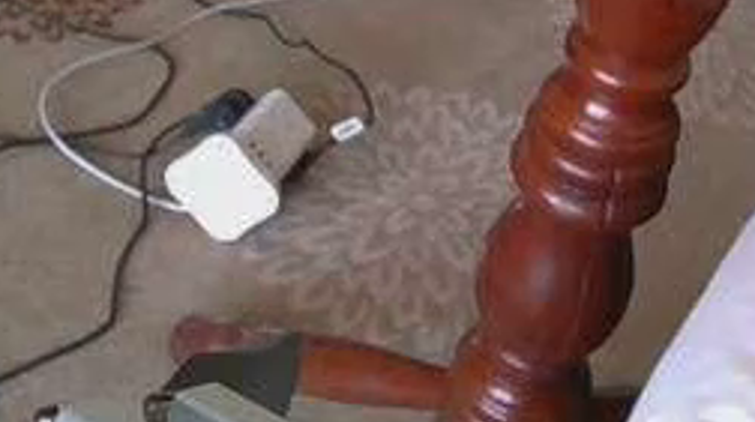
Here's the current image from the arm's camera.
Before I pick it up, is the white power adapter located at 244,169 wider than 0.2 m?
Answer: No.
